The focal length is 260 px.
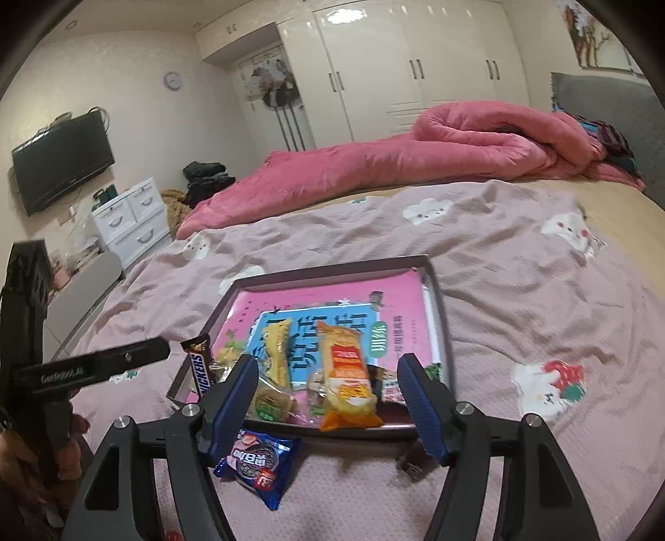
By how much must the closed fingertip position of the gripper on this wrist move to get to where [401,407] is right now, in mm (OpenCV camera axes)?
(56, 56, 54)

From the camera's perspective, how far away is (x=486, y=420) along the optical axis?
0.07m

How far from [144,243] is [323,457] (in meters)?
1.65

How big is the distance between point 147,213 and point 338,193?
1357 millimetres

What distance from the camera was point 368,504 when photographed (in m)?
0.14

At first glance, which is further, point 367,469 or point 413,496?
point 367,469

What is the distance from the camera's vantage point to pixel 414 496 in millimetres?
139

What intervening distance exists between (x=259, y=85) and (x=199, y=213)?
2873 millimetres

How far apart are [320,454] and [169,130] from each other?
2.64m

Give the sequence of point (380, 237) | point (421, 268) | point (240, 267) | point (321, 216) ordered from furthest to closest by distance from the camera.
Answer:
1. point (321, 216)
2. point (240, 267)
3. point (380, 237)
4. point (421, 268)

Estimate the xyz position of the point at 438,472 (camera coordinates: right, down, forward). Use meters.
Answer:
(0.084, 0.140, 0.148)

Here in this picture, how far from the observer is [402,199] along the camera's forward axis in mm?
482

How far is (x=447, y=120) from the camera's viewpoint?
0.73m

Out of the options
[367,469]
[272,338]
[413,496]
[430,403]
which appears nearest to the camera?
[430,403]

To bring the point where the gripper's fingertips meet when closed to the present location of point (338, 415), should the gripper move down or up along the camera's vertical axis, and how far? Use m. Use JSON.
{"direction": "down", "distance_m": 0.051}

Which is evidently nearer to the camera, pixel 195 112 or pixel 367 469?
pixel 367 469

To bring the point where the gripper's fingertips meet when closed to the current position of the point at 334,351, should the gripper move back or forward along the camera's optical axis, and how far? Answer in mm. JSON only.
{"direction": "forward", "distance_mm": 77}

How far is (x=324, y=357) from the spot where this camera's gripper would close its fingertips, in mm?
74

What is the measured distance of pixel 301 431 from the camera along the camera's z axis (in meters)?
0.19

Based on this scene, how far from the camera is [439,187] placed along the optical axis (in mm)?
471

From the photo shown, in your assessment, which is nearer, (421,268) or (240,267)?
(421,268)

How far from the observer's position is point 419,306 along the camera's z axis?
289mm

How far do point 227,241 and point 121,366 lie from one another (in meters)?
0.48

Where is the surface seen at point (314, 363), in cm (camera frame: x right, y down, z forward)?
(-1.6, 7.8, 26.9)

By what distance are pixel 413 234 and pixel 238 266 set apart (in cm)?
33.0

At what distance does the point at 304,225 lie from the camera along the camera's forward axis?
537 mm

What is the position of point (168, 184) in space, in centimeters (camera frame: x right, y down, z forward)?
(-141.4, -94.0, 177.9)
